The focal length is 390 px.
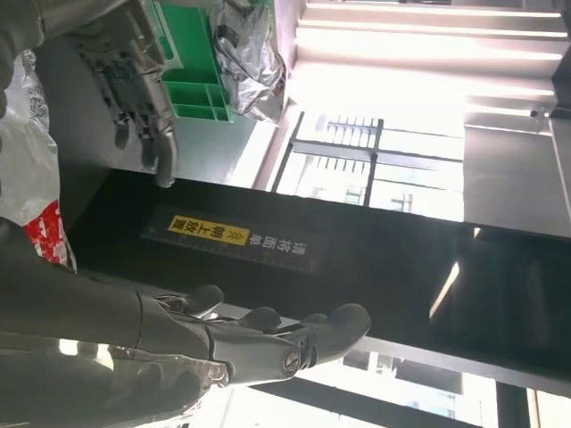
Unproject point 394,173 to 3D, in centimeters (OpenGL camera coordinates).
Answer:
(96.4, 36.0, -347.0)

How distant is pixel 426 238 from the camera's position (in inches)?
15.71

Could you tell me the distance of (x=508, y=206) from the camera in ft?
9.634

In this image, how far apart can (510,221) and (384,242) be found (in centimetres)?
288.6

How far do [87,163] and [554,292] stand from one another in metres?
0.504

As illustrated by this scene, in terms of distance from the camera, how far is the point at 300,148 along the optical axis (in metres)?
3.792

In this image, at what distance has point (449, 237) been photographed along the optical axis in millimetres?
398

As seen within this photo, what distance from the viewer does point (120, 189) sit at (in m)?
0.465

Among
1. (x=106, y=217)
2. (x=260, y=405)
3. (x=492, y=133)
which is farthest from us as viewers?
(x=492, y=133)

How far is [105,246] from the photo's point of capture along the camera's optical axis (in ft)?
1.368

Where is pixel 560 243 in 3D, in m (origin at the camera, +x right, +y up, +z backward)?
(0.268, -0.029, -0.387)

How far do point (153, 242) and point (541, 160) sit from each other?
11.648 ft

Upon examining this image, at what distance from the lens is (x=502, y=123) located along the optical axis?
3602 millimetres

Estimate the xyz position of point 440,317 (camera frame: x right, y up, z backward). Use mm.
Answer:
(139, -94, -351)

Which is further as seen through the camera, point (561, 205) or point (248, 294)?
point (561, 205)

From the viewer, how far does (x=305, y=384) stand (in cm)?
257.0

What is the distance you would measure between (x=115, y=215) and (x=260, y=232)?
17.6 centimetres

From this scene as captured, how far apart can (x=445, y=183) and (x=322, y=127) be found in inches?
50.76

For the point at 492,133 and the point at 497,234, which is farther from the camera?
the point at 492,133

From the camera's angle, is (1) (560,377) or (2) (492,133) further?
(2) (492,133)

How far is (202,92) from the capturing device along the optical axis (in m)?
0.596

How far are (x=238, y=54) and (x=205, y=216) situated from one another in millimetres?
258

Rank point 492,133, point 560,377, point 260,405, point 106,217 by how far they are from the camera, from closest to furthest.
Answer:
point 560,377 < point 106,217 < point 260,405 < point 492,133
